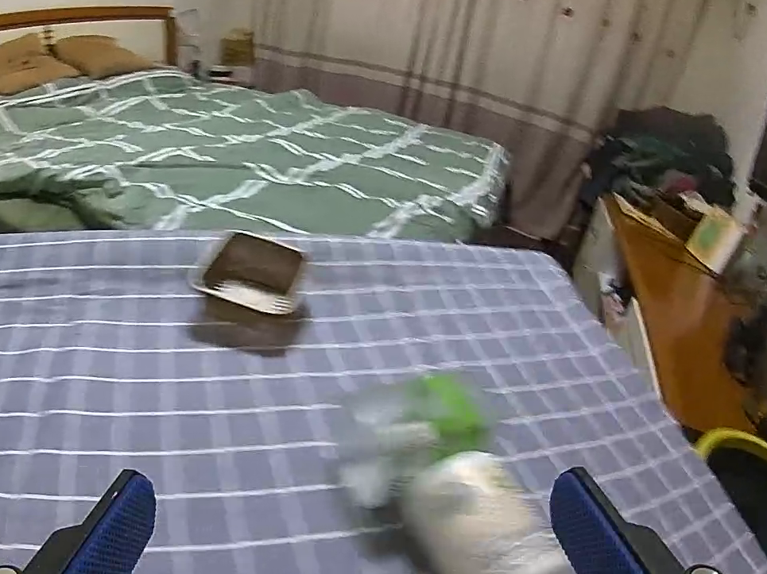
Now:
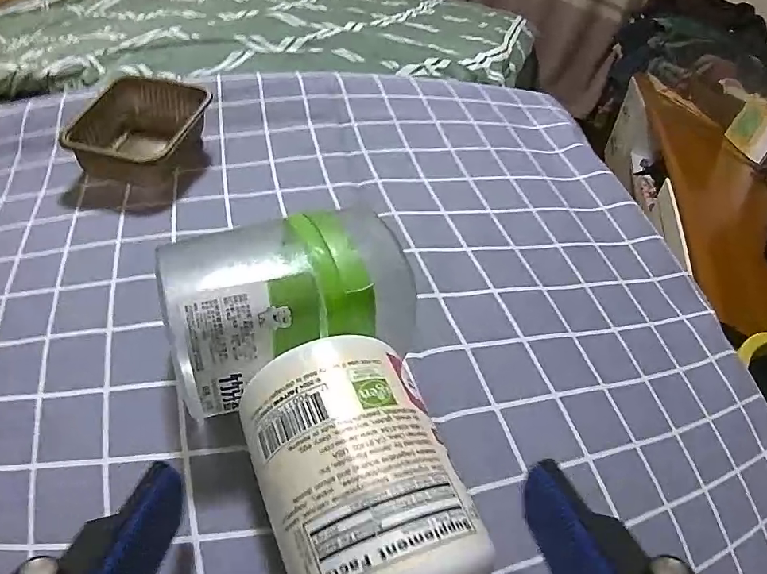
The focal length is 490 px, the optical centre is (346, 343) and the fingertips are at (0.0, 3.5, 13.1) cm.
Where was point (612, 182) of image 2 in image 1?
[598, 329]
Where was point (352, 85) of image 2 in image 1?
[401, 252]
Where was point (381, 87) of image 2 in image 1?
[422, 255]
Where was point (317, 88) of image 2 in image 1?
[376, 255]
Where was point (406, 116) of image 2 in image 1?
[445, 281]
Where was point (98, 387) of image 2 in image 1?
[276, 488]
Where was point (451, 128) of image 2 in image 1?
[480, 292]
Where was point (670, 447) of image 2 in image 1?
[649, 513]
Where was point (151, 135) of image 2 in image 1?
[254, 285]
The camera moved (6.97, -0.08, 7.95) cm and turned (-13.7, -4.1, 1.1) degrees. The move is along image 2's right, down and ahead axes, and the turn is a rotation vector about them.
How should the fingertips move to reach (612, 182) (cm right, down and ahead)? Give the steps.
Same point in image 1: (598, 329)
Lens distortion: too large to triangulate
Estimated depth: about 26.4 cm
Right of the camera: about 16.8 cm
Down from the camera: about -10.2 cm
Offset = (right, down, depth) - fingertips = (16.8, -10.2, 26.4) - (0.0, 3.5, 13.1) = (16.8, -13.7, 13.3) cm
Would the fingertips close on that exact spot? no
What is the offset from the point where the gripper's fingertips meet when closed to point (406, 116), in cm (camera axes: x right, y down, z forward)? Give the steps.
Same point in image 1: (445, 281)
Lens distortion: large, but it has little effect on this depth
Without the rotation = (445, 281) rotated by (13.7, 4.1, -1.1) degrees = (487, 151)
Parallax in x = 487 - 406 = 81 px
Pixels from centre = 487 - 346 = 141 px
Depth = (focal length * move right - pixels from centre * move ahead) / parallax = (490 * 6.97 - 141 * 7.95) / 81 = (3415.3 - 1120.95) / 81 = 2294.35 / 81 = 28.3 cm
Right of the camera: about 3.8 cm
Down from the camera: about -14.3 cm
Offset = (right, down, depth) - fingertips = (3.8, -14.3, 28.3) - (0.0, 3.5, 13.1) = (3.8, -17.8, 15.2) cm
Would the fingertips close on that exact spot? no
